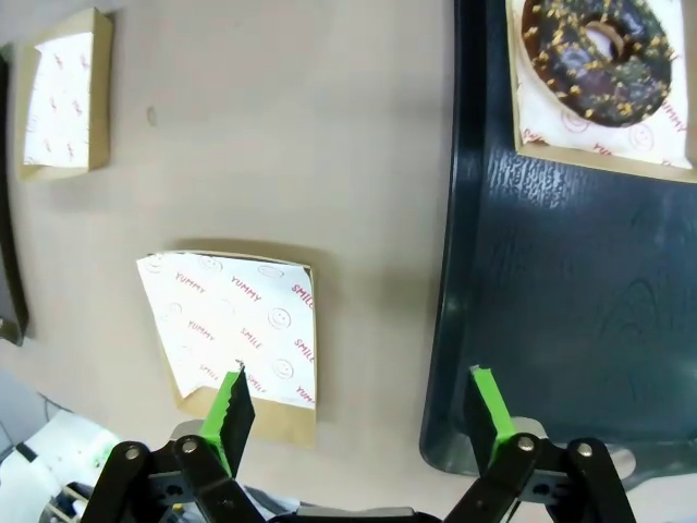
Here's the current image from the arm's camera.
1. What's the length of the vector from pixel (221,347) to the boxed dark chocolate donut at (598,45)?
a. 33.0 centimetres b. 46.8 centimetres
a. 33.0 centimetres
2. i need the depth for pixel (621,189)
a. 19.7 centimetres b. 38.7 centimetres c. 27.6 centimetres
a. 19.7 centimetres
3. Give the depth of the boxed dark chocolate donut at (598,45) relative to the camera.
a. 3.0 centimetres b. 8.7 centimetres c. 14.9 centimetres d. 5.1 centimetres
c. 14.9 centimetres
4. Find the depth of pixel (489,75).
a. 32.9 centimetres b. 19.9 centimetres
b. 19.9 centimetres
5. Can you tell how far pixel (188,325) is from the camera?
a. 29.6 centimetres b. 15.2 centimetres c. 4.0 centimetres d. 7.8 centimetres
a. 29.6 centimetres
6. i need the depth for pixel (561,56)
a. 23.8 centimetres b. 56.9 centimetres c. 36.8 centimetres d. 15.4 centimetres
d. 15.4 centimetres
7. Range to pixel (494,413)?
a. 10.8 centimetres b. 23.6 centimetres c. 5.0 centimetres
a. 10.8 centimetres
